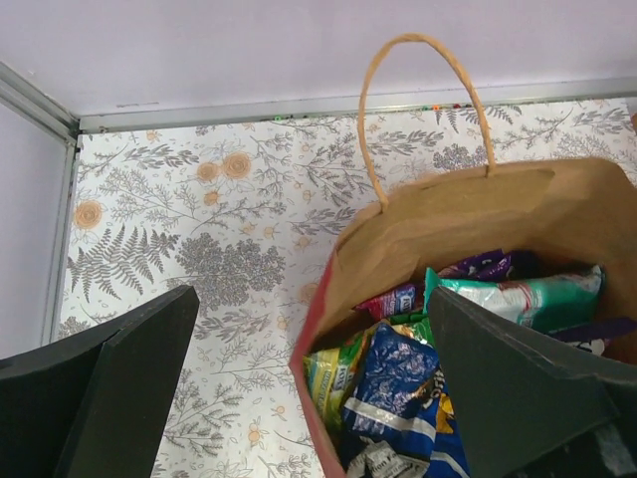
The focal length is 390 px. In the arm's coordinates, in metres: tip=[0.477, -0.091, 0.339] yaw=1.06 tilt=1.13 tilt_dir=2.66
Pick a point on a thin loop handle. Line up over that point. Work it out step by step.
Thin loop handle: at (408, 37)
Spot straight below the gripper: (330, 326)
Offset right in the picture: about 0.091 m
Offset up in the picture: about 0.316 m
Picture right, in the arm's axes = (cos(yaw), sin(yaw)) = (cos(1.06), sin(1.06)) = (0.489, 0.872)
Picture up, in the arm's axes = (-sin(yaw), cos(yaw)) = (-0.872, 0.489)
Move = offset right * picture right + offset up * picture up = 0.091 * (0.489, 0.872) + 0.316 * (-0.872, 0.489) = (-0.231, 0.234) m
Goal = tip + move = (0.477, -0.091) + (-0.231, 0.234) = (0.246, 0.143) m
Distance to move = sqrt((-0.231)^2 + 0.234^2) = 0.329 m
Lined up before the move (within 0.02 m)? 0.329 >= 0.02, so no
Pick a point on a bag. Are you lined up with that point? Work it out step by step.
Bag: at (567, 209)
Spot straight below the gripper: (330, 326)
Offset right in the picture: about 0.183 m
Offset up in the picture: about 0.079 m
Picture right, in the arm's axes = (cos(yaw), sin(yaw)) = (cos(1.06), sin(1.06)) = (0.489, 0.872)
Picture up, in the arm's axes = (-sin(yaw), cos(yaw)) = (-0.872, 0.489)
Move = offset right * picture right + offset up * picture up = 0.183 * (0.489, 0.872) + 0.079 * (-0.872, 0.489) = (0.021, 0.198) m
Goal = tip + move = (0.477, -0.091) + (0.021, 0.198) = (0.498, 0.107) m
Distance to move = sqrt(0.021^2 + 0.198^2) = 0.199 m
Lined up (within 0.02 m)? 0.199 >= 0.02, so no
